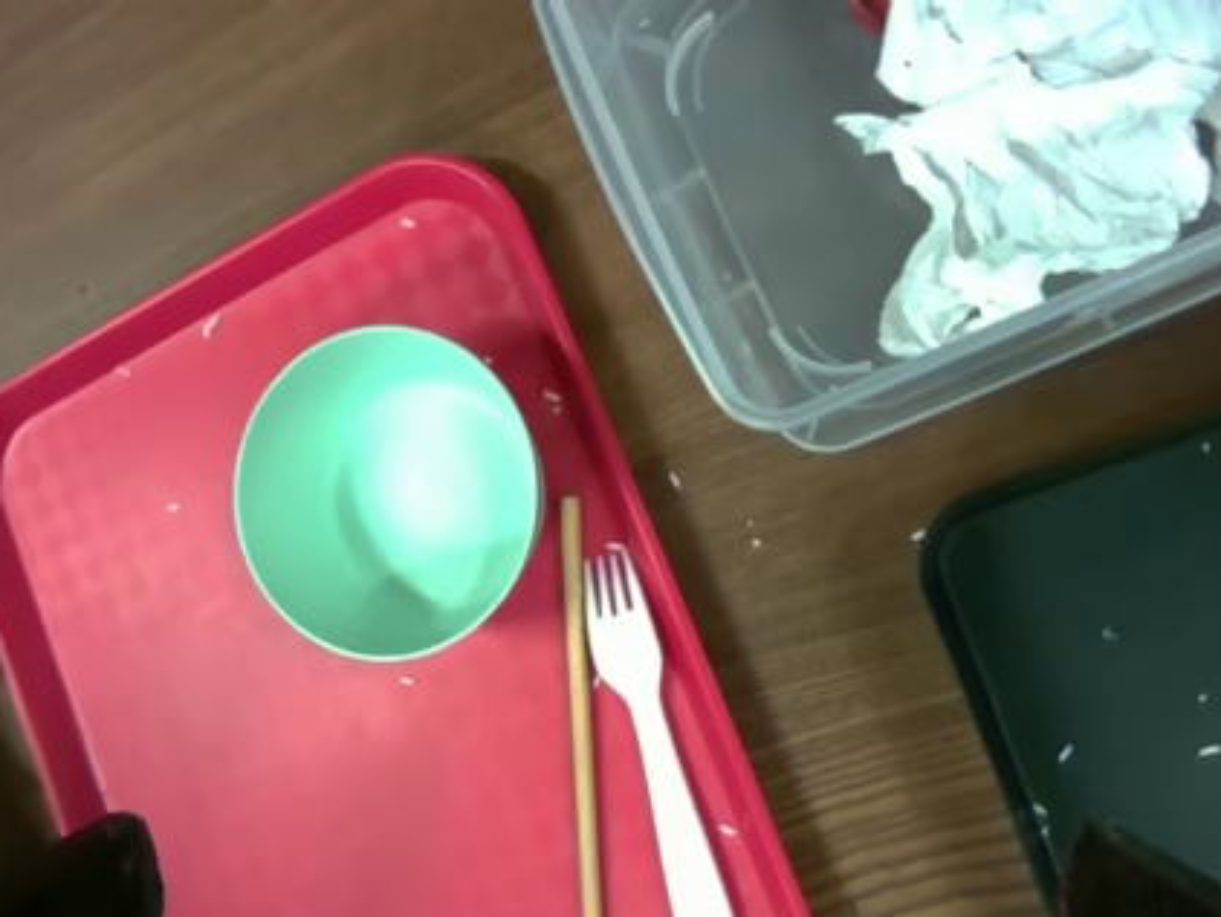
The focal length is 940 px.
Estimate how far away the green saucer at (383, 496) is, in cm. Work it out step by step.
Actual span ~ 11.1 cm
Edges: (248, 555), (524, 429)
Apparent span = sqrt((524 - 248)**2 + (555 - 429)**2) = 303 px
Depth = focal length * actual span / apparent span = 940 * 11.1 / 303 = 34.4 cm
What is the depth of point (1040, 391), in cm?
32.6
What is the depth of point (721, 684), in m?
0.355
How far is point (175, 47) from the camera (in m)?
0.414
